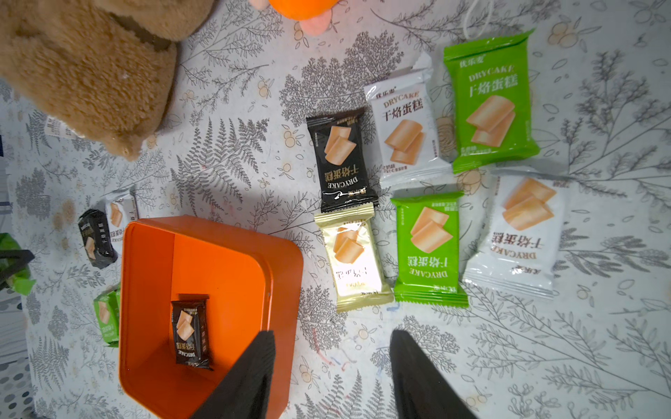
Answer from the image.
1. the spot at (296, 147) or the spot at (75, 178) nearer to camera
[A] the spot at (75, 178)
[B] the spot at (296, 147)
B
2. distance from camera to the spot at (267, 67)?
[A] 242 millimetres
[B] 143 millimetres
A
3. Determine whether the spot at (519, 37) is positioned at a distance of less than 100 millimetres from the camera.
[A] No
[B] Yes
A
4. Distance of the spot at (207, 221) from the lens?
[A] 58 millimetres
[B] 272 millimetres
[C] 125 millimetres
B
